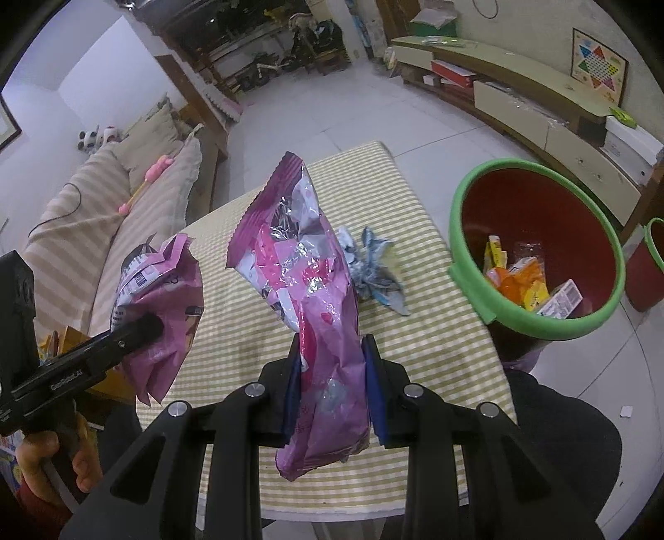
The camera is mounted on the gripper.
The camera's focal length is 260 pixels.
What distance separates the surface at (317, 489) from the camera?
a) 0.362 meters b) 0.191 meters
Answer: b
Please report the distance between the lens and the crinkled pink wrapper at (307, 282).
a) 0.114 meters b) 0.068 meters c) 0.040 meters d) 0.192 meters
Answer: a
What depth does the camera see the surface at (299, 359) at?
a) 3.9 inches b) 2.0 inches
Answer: a
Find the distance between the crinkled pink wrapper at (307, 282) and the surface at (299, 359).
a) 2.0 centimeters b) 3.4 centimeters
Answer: b
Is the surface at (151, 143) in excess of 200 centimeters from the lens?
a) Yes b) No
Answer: b
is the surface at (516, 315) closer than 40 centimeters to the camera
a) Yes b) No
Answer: a
